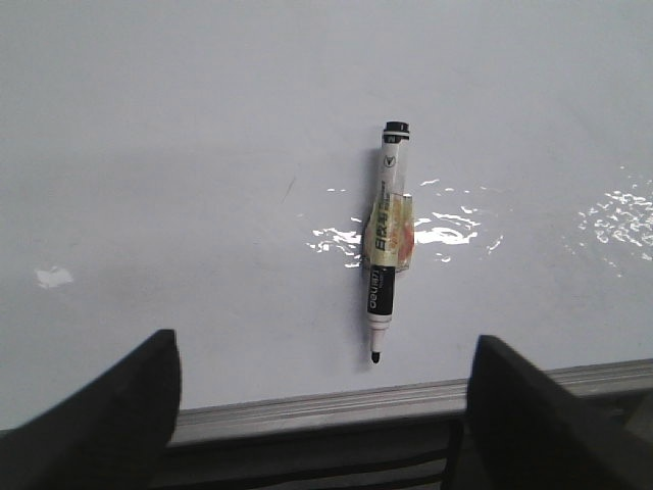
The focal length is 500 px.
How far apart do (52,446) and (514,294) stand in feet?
0.952

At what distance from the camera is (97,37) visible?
0.932 ft

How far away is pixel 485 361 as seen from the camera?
0.106 meters

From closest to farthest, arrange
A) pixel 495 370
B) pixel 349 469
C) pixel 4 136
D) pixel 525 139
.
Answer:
pixel 495 370 < pixel 4 136 < pixel 525 139 < pixel 349 469

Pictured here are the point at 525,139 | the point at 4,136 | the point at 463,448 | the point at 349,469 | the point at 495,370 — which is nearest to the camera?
the point at 495,370

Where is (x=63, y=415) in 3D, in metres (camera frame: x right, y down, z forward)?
(-0.039, 0.029, 0.076)

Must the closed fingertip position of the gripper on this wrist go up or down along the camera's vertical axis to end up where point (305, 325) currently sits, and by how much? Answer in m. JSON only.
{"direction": "down", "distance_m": 0.027}

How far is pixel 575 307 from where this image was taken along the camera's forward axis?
0.318m

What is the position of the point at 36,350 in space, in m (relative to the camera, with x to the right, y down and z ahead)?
(-0.165, 0.071, 0.288)

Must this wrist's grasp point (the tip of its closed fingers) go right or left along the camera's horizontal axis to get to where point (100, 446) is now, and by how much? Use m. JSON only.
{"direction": "left", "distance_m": 0.034}

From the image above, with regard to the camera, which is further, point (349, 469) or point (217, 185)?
point (349, 469)

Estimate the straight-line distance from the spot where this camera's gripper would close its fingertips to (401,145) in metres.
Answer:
0.178

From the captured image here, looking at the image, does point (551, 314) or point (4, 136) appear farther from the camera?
point (551, 314)

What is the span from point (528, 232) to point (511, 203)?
0.068 feet

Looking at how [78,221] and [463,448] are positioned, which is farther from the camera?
[463,448]

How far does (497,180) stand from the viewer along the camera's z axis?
310 mm

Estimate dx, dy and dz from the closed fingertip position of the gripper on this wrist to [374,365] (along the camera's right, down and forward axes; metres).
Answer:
(0.029, 0.053, 0.190)

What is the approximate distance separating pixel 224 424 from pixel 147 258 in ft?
0.350

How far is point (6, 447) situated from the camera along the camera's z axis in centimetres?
6.8

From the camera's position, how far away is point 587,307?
0.319 meters

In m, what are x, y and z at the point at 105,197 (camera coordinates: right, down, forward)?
(-0.126, -0.015, 0.288)

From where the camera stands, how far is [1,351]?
0.286 m

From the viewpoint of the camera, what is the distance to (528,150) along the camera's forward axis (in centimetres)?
31.1

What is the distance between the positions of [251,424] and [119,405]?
0.233 metres

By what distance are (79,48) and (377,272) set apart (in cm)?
20.8

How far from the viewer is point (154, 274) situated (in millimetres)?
292

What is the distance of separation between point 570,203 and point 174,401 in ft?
0.922
